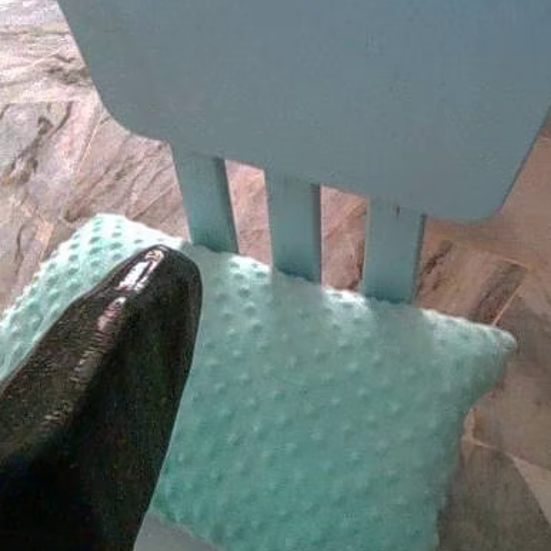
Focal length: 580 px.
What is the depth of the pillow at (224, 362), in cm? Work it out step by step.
Physical span ≈ 20.6 cm
Edge pixels: (167, 520), (261, 264)
Apparent span = √((261 - 167)² + (520 - 264)²) = 273 px
Depth = focal length × physical span / apparent span = 580 × 20.6 / 273 = 43.8 cm
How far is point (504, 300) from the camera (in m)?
0.901
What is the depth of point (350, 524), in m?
0.376
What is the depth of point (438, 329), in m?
0.461
